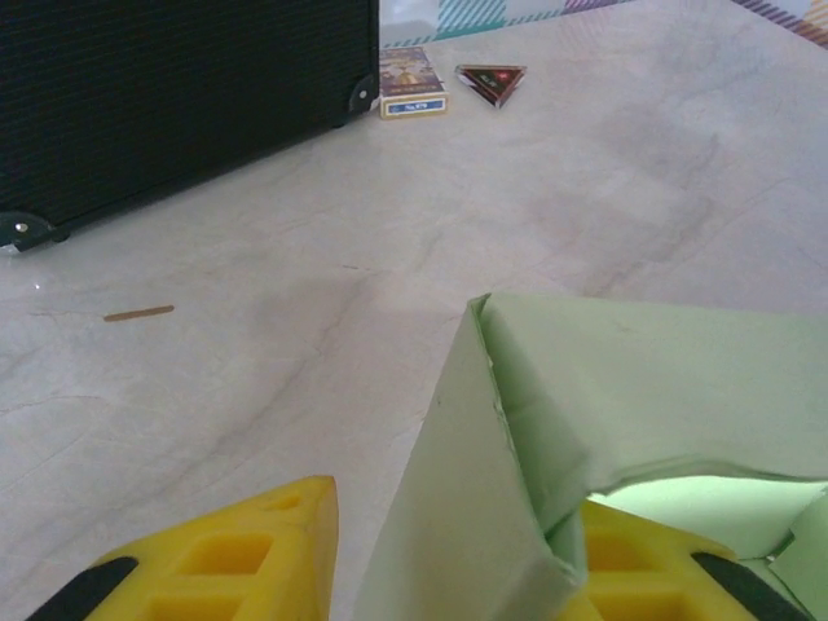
To centre the black case at 155,91 in view, should the wrist camera pan left or right?
[A] right
[B] left
[B] left
If the robot was trying to centre the black case at 155,91, did its aim overshoot to the left?
[A] no
[B] yes
[A] no
